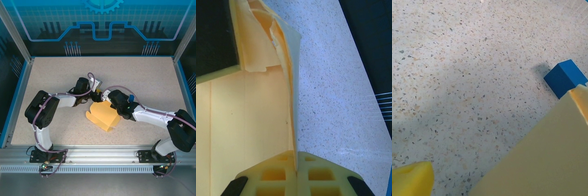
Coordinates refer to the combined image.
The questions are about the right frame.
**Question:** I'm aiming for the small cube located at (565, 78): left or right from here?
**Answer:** Right.

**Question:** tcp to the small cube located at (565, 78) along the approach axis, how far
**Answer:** About 15.1 cm.

